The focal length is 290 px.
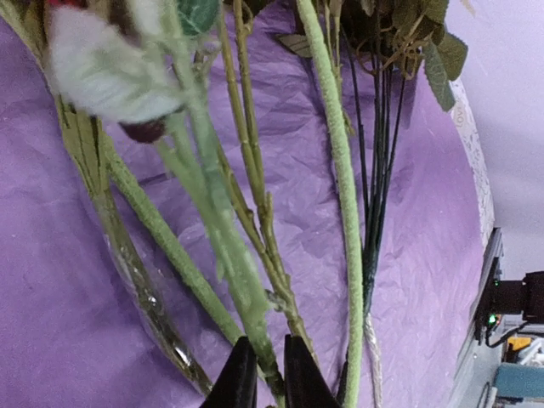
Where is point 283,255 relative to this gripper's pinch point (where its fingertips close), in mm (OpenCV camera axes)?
(6, -27, 36)

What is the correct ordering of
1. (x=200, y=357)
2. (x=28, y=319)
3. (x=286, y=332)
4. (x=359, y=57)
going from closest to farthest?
1. (x=28, y=319)
2. (x=200, y=357)
3. (x=286, y=332)
4. (x=359, y=57)

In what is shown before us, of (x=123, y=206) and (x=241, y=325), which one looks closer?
(x=123, y=206)

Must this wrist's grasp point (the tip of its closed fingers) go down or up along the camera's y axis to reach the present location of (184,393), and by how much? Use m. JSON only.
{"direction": "down", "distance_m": 0.025}

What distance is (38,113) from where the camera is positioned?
0.075 m

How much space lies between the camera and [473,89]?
1.604 ft

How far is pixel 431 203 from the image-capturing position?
0.765 feet

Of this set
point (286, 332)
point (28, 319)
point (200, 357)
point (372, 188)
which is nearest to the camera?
point (28, 319)

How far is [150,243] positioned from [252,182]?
0.042m

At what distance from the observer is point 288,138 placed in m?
0.137

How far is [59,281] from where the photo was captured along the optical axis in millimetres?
74

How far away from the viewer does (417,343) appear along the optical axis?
0.676 ft

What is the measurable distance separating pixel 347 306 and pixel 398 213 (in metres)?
0.080

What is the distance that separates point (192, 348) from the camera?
0.325 feet

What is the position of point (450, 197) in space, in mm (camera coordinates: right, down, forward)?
(192, -3, 268)

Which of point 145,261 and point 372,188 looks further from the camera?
point 372,188

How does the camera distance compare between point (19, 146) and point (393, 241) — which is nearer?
point (19, 146)

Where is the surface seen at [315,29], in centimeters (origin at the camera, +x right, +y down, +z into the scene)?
(2.0, -7.3, 10.8)

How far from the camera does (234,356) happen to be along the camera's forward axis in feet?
0.253

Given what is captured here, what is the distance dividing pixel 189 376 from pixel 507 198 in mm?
705

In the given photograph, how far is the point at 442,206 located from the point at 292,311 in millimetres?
222

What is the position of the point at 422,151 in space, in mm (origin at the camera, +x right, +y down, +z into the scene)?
(143, -45, 242)

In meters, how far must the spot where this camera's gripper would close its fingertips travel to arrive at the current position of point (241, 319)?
0.016

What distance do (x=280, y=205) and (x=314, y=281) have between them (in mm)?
44

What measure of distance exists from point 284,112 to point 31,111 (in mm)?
113

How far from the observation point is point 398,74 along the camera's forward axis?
6.99 inches

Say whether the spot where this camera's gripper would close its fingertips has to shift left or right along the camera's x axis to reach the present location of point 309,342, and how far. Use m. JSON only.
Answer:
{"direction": "right", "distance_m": 0.020}
